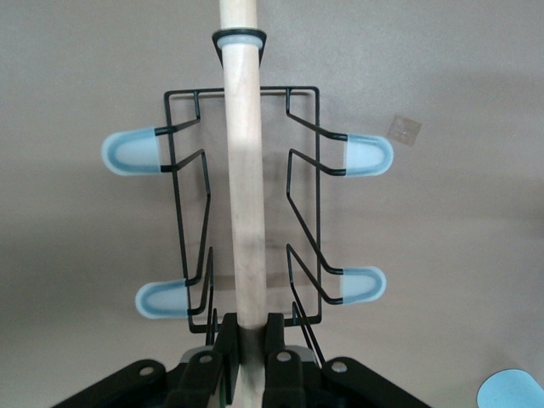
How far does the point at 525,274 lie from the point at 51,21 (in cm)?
53.9

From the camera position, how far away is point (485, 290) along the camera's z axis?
37.4 centimetres

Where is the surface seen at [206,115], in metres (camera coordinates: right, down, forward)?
(-0.064, -0.086, 0.306)

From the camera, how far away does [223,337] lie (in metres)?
0.14

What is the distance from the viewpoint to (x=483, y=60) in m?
0.31

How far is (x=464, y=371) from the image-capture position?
0.40 meters

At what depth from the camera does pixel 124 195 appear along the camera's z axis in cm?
32.1

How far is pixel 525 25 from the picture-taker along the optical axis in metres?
0.30

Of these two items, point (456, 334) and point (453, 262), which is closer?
point (453, 262)

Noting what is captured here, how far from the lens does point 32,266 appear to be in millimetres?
334

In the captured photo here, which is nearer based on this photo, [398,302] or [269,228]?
[269,228]

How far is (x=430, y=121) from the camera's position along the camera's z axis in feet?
1.05

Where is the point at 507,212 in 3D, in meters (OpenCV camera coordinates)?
(0.251, 0.006, 0.351)

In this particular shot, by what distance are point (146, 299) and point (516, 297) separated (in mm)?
412

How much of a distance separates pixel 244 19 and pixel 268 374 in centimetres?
11.9

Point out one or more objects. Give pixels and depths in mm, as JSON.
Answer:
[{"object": "wooden rod", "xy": [244, 178], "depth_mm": 124}]

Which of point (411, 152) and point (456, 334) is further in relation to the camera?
point (456, 334)

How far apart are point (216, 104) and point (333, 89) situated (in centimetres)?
11.0
